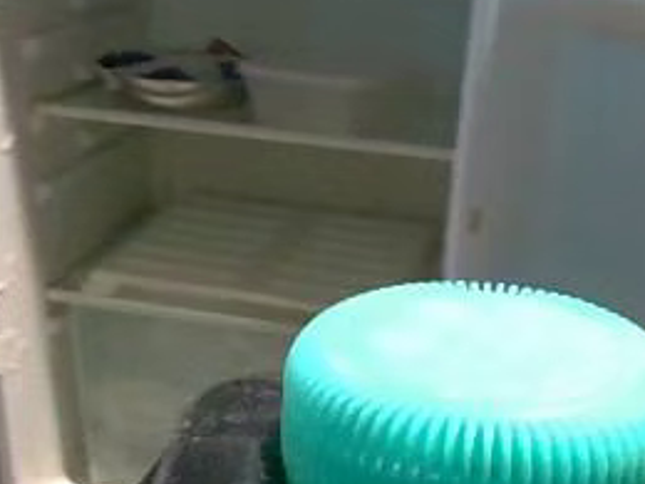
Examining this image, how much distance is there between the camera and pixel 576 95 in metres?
0.601

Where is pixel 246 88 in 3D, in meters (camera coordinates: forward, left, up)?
(0.896, 0.066, 0.132)

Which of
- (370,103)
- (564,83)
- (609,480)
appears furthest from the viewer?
(370,103)

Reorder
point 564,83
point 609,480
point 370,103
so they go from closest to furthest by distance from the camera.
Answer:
point 609,480
point 564,83
point 370,103

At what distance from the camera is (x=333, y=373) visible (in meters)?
0.072

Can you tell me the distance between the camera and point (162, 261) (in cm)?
99.6

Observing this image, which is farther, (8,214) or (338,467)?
(8,214)

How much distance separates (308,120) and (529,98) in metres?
0.302

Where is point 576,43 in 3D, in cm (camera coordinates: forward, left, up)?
(58.2, -14.6, 11.3)

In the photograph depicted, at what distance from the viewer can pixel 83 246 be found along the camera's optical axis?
103.0 centimetres

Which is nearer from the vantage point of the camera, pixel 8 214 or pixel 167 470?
pixel 167 470

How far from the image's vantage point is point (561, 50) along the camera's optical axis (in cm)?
58.7

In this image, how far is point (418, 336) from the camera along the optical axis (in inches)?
3.02

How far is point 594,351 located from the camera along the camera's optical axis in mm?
74

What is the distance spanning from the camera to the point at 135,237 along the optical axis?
3.457 ft

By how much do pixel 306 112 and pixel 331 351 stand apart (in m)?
0.804

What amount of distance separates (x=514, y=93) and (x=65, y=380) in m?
0.593

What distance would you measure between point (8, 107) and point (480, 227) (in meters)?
0.463

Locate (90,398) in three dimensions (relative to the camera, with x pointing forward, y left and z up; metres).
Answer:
(1.005, 0.234, -0.158)

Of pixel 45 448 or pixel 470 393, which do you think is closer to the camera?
pixel 470 393

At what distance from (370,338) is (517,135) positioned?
55.0cm

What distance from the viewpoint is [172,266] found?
99.0cm
